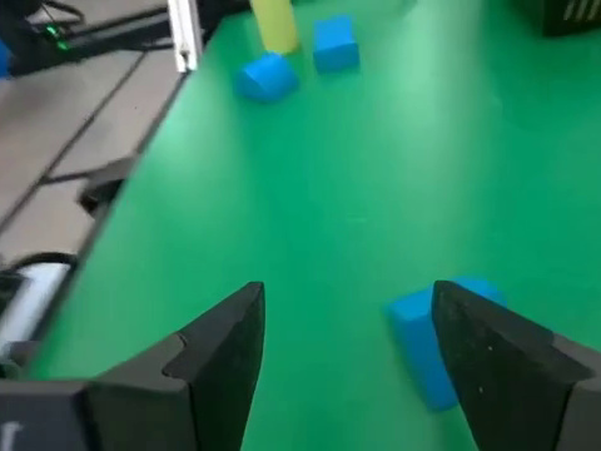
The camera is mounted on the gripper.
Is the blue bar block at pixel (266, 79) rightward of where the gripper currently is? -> no
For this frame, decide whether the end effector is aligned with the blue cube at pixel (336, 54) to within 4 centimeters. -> no
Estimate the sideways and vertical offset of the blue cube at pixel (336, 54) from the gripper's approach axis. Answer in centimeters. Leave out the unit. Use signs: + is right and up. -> 0.8, 7.0
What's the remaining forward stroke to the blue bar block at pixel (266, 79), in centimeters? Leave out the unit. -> 18.8
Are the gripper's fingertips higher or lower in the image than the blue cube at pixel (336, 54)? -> lower
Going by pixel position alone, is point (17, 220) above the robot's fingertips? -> yes
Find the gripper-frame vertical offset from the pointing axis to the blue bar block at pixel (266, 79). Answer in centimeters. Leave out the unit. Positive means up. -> 5.3
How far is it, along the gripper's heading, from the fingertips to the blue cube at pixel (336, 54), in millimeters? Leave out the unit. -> 210
